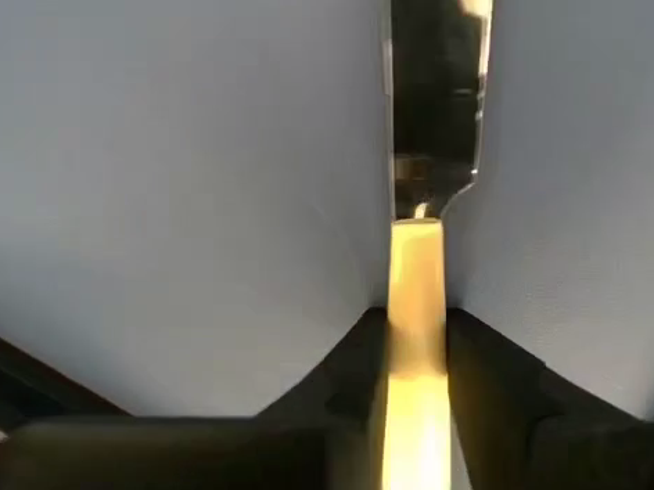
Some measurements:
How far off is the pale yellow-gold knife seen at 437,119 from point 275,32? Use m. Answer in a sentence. A string stretched from point 275,32 to the pale yellow-gold knife seen at 437,119 would measure 0.029 metres.
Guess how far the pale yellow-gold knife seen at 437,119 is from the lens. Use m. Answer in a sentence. Relative to the camera, the pale yellow-gold knife seen at 437,119 sits at a depth of 0.072 metres.
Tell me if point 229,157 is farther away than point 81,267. no
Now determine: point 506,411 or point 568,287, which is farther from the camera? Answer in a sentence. Depth comparison of point 506,411 and point 568,287: the farther is point 568,287.
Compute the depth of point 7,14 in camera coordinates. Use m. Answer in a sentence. From where the picture was taken, point 7,14 is about 0.082 metres away.
